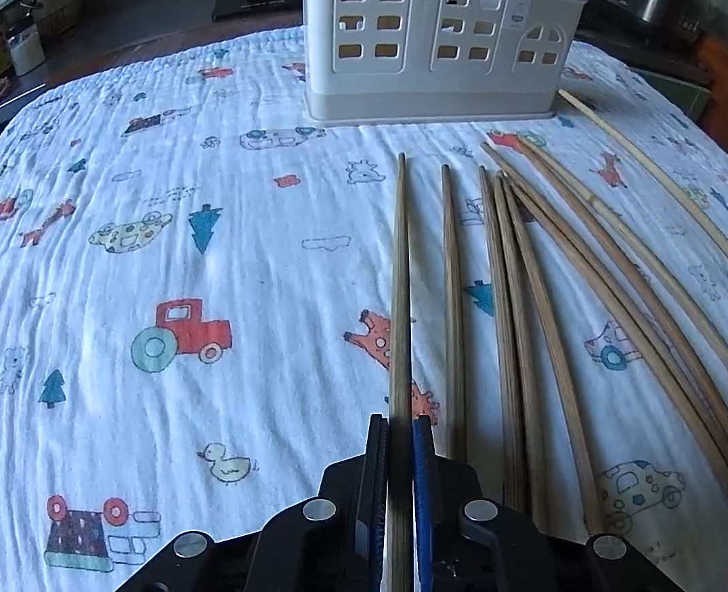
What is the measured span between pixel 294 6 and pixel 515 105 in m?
0.46

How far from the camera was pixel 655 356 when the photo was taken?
0.494 feet

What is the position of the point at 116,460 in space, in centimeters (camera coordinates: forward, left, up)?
(12.7, 9.4, -5.8)

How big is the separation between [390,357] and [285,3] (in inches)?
24.81

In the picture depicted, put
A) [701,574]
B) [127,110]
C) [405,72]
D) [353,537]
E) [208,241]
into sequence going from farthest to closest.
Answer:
[127,110], [405,72], [208,241], [701,574], [353,537]

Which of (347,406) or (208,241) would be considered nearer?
(347,406)

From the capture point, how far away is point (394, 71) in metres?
0.23

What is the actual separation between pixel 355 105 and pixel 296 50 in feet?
0.53

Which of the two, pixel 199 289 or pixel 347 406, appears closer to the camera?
pixel 347 406

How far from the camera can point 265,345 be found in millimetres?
158

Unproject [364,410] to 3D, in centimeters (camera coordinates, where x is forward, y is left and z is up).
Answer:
(14.4, 0.0, -4.0)

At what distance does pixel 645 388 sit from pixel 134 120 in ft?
1.24

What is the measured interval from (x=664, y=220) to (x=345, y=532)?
264mm

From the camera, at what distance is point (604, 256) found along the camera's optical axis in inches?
7.56

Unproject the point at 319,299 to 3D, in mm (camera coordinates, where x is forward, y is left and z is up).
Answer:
(172, 18, -1)

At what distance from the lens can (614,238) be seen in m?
0.20

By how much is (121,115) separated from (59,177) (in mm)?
83

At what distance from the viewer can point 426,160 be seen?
0.763 ft

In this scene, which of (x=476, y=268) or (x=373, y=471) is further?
(x=476, y=268)

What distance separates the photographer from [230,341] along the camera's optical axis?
15.9 centimetres

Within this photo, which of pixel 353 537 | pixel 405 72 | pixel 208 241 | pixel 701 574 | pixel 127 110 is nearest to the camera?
pixel 353 537

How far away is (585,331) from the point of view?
0.16 metres

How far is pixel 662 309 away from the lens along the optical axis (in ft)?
0.55
